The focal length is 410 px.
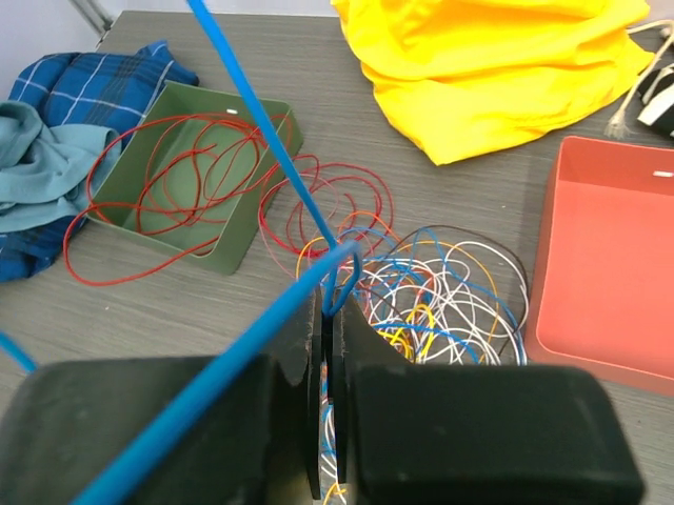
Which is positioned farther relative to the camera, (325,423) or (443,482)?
(325,423)

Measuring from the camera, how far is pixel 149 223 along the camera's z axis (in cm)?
51.2

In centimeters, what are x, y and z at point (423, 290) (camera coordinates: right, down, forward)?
(8.2, 3.7, 39.7)

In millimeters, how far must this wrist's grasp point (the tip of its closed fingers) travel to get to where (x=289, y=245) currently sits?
318

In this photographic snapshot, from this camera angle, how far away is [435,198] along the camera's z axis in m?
0.447

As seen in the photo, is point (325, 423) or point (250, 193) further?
point (250, 193)

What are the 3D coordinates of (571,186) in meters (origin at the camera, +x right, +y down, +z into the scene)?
(0.238, -0.067, 0.418)

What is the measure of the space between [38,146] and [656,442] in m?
0.709

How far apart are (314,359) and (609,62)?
1.582 ft

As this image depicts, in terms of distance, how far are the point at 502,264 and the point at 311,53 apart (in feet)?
1.283

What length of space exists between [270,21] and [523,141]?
0.422 meters

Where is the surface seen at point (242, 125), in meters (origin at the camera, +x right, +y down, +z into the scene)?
(-0.124, -0.164, 0.532)

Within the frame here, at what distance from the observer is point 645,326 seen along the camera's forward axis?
35.6cm

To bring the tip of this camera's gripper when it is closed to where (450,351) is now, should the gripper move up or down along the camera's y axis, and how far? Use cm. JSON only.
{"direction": "down", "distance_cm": 7.4}

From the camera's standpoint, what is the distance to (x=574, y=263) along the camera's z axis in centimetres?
38.9

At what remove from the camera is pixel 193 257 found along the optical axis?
16.46 inches

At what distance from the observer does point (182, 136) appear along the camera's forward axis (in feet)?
1.827

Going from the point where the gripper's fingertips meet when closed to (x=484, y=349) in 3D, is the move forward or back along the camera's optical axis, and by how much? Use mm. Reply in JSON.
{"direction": "forward", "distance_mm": 222}

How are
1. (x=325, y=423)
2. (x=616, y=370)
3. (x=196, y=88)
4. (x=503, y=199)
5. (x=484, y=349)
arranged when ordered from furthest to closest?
(x=196, y=88), (x=503, y=199), (x=484, y=349), (x=616, y=370), (x=325, y=423)

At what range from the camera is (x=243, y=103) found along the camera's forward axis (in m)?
0.486

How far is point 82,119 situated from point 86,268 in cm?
19.5

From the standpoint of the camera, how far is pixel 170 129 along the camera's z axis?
545mm

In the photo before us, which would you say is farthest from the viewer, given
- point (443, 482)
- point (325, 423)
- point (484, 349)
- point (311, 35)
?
point (311, 35)

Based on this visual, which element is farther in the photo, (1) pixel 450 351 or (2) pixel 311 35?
(2) pixel 311 35

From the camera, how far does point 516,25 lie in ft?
1.329

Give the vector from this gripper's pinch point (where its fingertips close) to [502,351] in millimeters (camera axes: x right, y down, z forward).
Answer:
(151, 72, 221)
